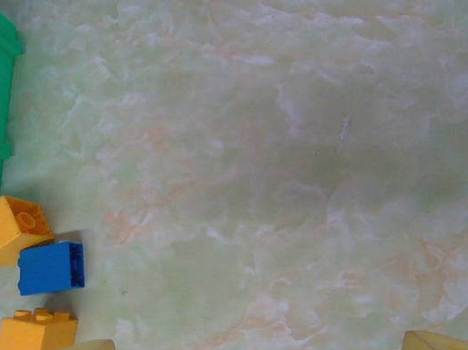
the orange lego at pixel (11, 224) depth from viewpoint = 22.6 cm.
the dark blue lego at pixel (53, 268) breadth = 4.1 cm.
